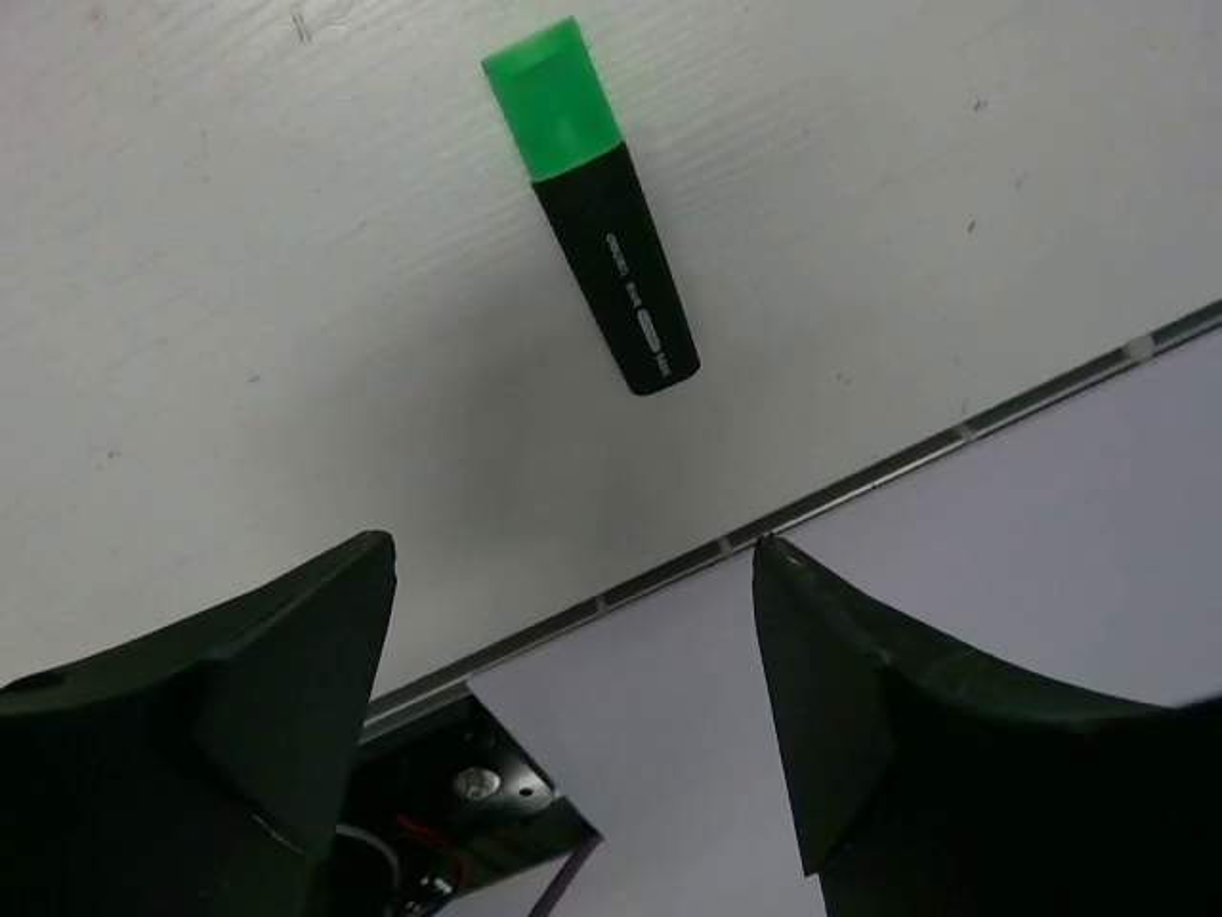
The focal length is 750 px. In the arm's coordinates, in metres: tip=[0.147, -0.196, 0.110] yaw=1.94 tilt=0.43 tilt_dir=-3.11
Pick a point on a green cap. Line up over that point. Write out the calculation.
Green cap: at (545, 81)
Where the gripper would land: (534, 371)
Gap right in the image ≈ 0.004 m
Gap up in the image ≈ 0.083 m
Image right, in the arm's axes = (cos(yaw), sin(yaw)) = (cos(1.94), sin(1.94)) = (-0.361, 0.933)
Image up, in the arm's axes = (-sin(yaw), cos(yaw)) = (-0.933, -0.361)
Move = gap right * image right + gap up * image up = 0.004 * (-0.361, 0.933) + 0.083 * (-0.933, -0.361) = (-0.079, -0.026) m
New position = tip + move = (0.147, -0.196) + (-0.079, -0.026) = (0.068, -0.222) m
Length of the move = sqrt((-0.079)^2 + (-0.026)^2) = 0.083 m
Lined up before moving (within 0.02 m)? 0.083 >= 0.02, so no
